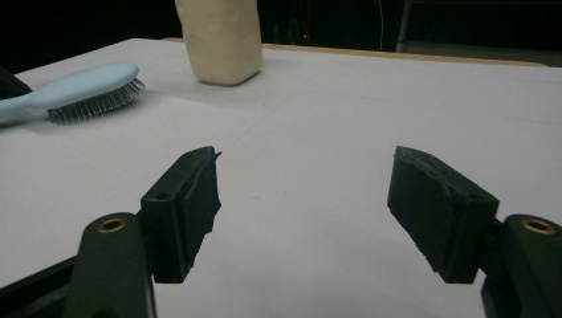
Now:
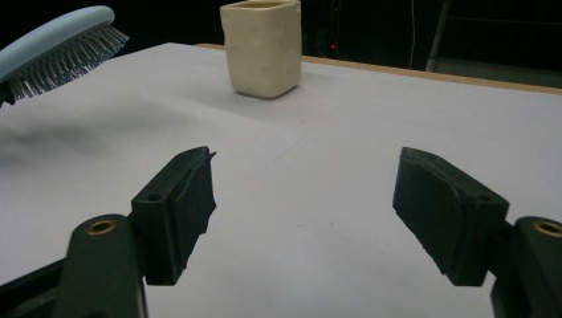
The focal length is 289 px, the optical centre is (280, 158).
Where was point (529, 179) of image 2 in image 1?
[468, 141]
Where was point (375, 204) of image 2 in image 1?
[328, 174]
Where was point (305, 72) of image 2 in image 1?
[267, 58]
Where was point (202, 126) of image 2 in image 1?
[164, 116]
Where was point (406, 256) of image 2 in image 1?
[352, 216]
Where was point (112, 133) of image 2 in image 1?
[72, 128]
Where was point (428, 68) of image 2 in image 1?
[398, 52]
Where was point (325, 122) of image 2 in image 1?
[285, 104]
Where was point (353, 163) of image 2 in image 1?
[309, 139]
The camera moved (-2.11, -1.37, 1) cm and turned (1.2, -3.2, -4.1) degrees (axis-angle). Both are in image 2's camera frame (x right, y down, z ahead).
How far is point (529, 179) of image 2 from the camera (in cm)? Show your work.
Match in image 1: (468, 141)
Lens distortion: small
With the camera's turn undone = (468, 141) rotated by (-1.2, 3.2, 4.1) degrees = (492, 161)
Shift in x = 492 − 529 = -37 px
Pixels from centre = 492 − 280 = 212 px
Depth = (focal length × move right − pixels from centre × move ahead) ÷ shift = (289 × (-2.11) − 212 × 1) ÷ (-37) = (-609.79 − 212) ÷ (-37) = -821.79 ÷ (-37) = 22.2 cm
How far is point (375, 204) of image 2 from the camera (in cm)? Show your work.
Match in image 1: (328, 174)
Lens distortion: small
With the camera's turn undone = (328, 174) rotated by (-1.2, 3.2, 4.1) degrees = (343, 184)
Shift in x = 343 − 375 = -32 px
Pixels from centre = 343 − 280 = 63 px
Depth = (focal length × move right − pixels from centre × move ahead) ÷ shift = (289 × (-2.11) − 63 × 1) ÷ (-32) = (-609.79 − 63) ÷ (-32) = -672.79 ÷ (-32) = 21.0 cm
